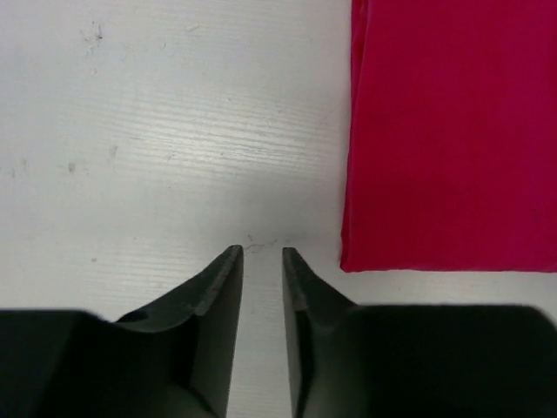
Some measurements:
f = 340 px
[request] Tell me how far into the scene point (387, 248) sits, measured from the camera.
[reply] 8.4 inches.
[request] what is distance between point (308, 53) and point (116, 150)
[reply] 5.5 inches.
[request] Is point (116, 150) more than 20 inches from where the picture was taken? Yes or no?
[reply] No.
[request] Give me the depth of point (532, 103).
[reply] 8.2 inches.
